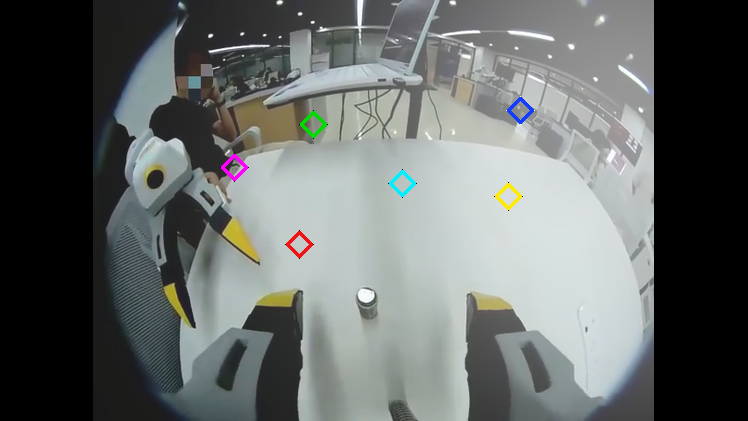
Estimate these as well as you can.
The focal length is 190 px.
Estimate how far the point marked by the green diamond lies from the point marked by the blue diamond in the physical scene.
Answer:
about 515.1 cm
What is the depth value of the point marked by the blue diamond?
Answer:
about 336.5 cm
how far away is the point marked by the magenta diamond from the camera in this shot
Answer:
about 59.5 cm
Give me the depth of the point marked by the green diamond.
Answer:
about 178.2 cm
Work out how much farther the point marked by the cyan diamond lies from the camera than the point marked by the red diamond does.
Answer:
about 8.3 cm
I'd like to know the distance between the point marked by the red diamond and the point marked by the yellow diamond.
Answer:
about 34.6 cm
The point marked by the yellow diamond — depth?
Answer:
about 28.2 cm
